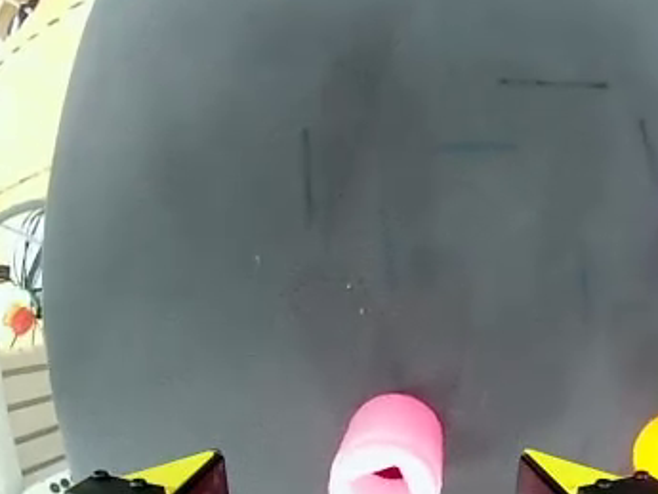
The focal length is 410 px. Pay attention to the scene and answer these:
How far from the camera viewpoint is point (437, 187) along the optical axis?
0.161 meters

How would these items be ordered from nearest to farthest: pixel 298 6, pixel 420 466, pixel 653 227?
pixel 420 466
pixel 653 227
pixel 298 6

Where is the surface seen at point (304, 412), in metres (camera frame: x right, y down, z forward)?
(-0.012, 0.071, 0.165)

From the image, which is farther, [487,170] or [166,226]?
[166,226]

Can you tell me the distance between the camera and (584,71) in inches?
5.92

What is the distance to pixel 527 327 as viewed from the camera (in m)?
0.145

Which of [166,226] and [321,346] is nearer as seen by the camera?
[321,346]

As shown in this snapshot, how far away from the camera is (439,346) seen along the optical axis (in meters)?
0.154

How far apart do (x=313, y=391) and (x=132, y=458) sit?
12.4cm

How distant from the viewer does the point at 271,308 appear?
0.570ft

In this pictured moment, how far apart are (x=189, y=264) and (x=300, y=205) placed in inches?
2.41

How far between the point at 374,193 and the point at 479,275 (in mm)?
55

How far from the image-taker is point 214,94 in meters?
0.195

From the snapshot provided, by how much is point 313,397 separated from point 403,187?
0.317ft

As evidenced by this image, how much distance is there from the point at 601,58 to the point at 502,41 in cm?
5.1

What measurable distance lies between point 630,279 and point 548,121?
0.078 m

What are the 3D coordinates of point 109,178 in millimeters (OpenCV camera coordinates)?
(-128, -44, 209)

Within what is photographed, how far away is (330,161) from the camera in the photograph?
0.174 m

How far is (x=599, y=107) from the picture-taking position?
14.7 cm

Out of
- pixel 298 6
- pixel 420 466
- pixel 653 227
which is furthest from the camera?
pixel 298 6

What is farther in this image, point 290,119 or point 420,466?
point 290,119

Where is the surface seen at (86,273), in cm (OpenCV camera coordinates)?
(-14.3, 0.9, 20.7)

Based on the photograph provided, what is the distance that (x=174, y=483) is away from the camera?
0.244 feet
